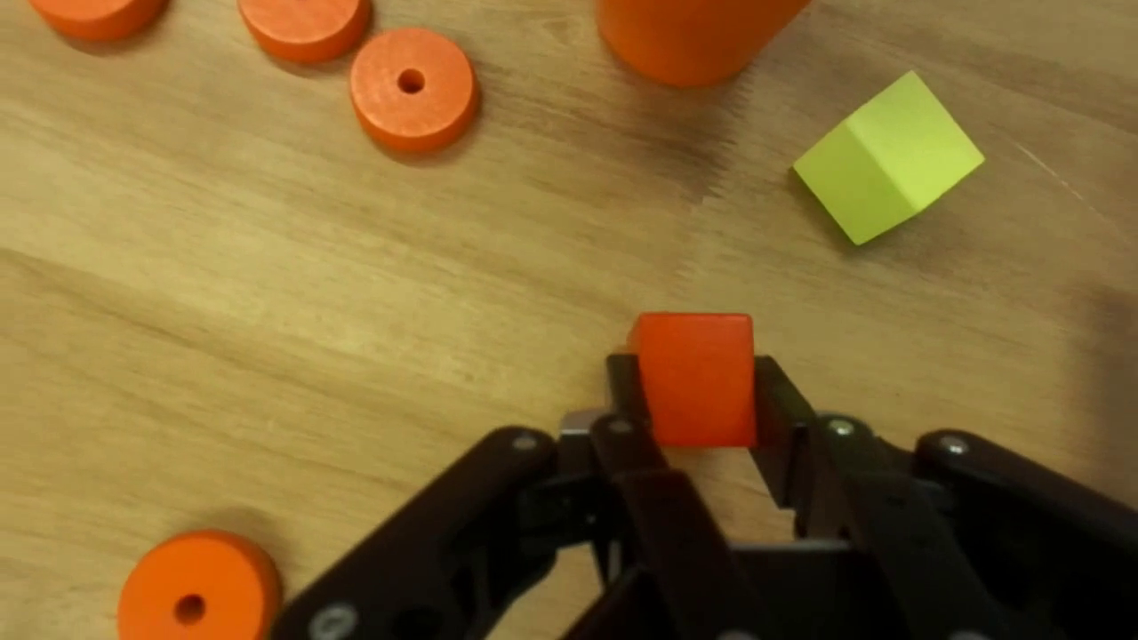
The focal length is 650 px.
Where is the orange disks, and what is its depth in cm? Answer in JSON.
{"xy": [430, 106], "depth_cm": 19.1}
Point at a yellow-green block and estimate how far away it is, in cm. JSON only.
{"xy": [889, 159], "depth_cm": 18.4}
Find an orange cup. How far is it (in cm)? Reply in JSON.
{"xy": [692, 37], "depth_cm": 17.6}
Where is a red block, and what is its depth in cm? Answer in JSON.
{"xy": [696, 356], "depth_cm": 16.1}
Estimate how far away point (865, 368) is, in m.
0.205
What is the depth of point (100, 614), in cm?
17.0
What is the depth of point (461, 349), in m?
0.191
